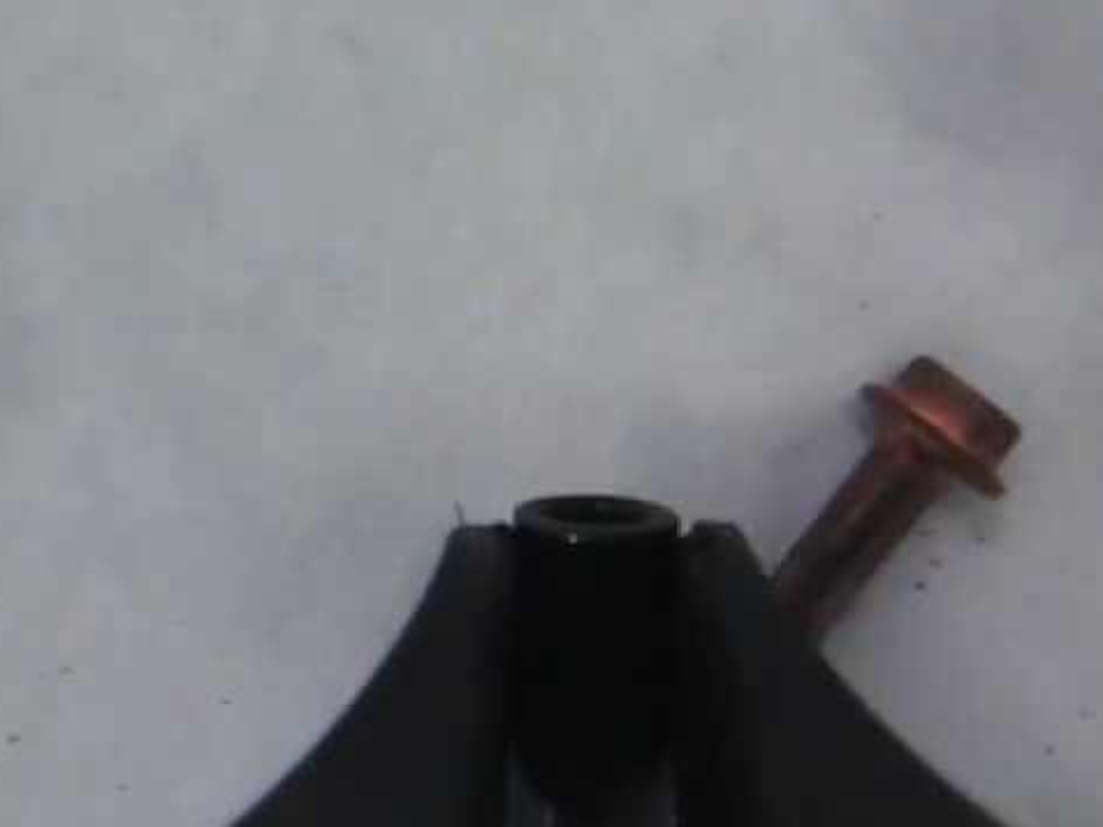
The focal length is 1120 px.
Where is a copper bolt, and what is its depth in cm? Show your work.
Location: (909, 469)
Endpoints: (781, 560), (986, 397)
Size in the image = √((986 - 781)² + (560 - 397)²) = 262 px
Real size ≈ 3.5 cm
Depth = focal length · real size / size in the image = 1120 · 3.5 / 262 = 15.0 cm
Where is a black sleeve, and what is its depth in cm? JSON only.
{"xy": [596, 684], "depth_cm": 10.0}
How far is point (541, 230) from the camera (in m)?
0.159
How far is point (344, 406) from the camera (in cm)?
16.1
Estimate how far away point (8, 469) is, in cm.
16.4
